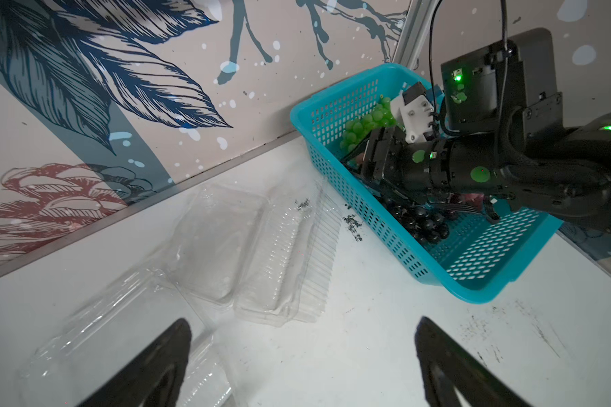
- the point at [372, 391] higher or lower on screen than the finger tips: lower
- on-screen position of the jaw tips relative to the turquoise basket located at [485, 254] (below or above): below
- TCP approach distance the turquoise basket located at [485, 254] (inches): 7.0
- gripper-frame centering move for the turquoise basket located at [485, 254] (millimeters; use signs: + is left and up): -243, -111
